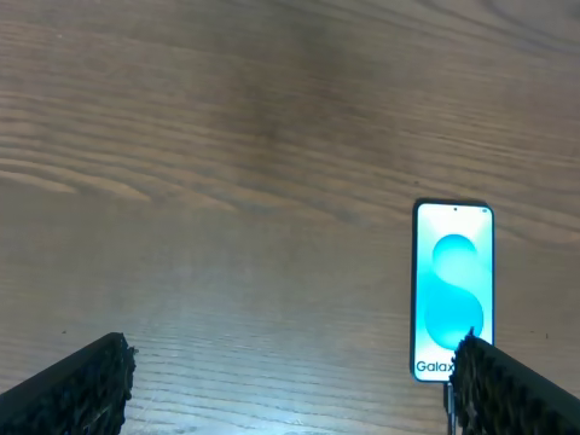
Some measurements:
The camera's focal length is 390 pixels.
In three-dimensional space, how far apart are the point at <175, 32> and the point at <155, 392>?
1: 0.508 metres 2: 0.309 metres
-> 2
Need depth of the point at <195, 254> from the camera.
1: 0.162 metres 2: 0.038 metres 3: 0.079 metres 4: 0.332 metres
-> 4
Please report the distance between the lens and the point at <155, 392>.
1: 0.188 metres 2: 0.317 metres
-> 2
In this image, which is closer: the point at <531, 82> or the point at <196, 326>?
1: the point at <196, 326> 2: the point at <531, 82>
-> 1
Please determine how far apart the point at <195, 254> and the point at <294, 377> are.
1: 0.237 metres 2: 0.133 metres
-> 2
How far back from the lens is the point at <175, 32>?
1: 0.209 metres 2: 0.124 metres 3: 0.591 metres 4: 0.351 metres
-> 4
